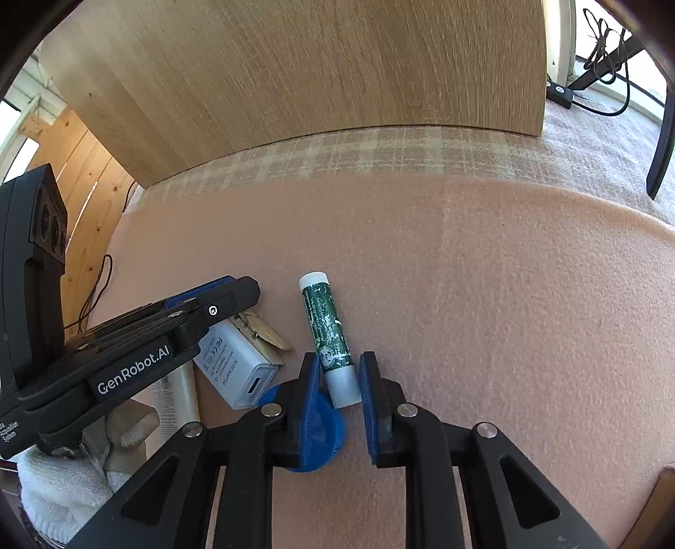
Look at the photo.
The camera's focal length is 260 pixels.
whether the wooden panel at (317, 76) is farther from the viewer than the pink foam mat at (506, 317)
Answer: Yes
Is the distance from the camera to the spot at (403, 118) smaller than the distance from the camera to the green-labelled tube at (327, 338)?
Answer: No
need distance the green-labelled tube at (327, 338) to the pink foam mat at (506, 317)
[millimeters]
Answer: Straight line: 88 mm.
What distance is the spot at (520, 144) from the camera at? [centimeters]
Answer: It's roughly 12.6 cm from the lens.
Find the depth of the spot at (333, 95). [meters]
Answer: That's 0.155 m.
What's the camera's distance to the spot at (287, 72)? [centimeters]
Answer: I'd estimate 14.1 cm.
